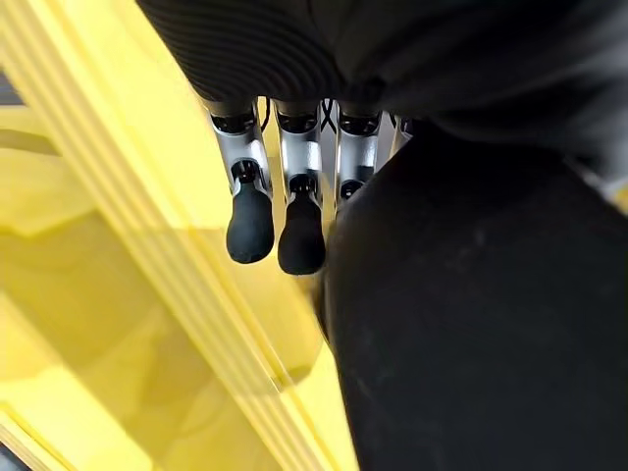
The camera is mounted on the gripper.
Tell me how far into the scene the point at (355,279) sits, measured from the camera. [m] 0.064m
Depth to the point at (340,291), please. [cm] 6.6cm
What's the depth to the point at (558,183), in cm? 5.0cm
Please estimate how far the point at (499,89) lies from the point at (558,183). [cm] 1.8cm
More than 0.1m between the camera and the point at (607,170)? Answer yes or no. No
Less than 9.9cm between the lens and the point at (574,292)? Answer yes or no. Yes
